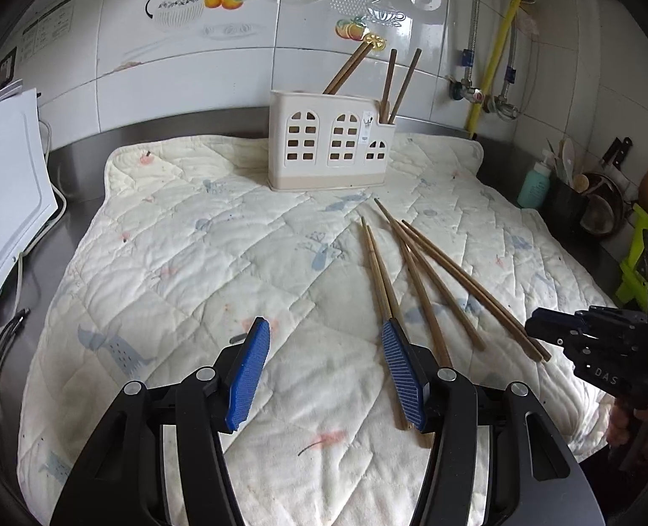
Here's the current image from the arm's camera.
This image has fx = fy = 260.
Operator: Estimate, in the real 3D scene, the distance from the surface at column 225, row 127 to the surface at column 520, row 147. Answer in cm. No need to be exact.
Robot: 74 cm.
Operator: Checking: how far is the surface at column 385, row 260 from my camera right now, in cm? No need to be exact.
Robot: 26 cm.
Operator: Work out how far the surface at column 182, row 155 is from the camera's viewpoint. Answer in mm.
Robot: 353 mm.
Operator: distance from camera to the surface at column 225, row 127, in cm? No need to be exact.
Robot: 36 cm.
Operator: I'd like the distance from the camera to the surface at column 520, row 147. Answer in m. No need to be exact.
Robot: 0.52 m.
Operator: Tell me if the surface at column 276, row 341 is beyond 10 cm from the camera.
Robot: Yes.
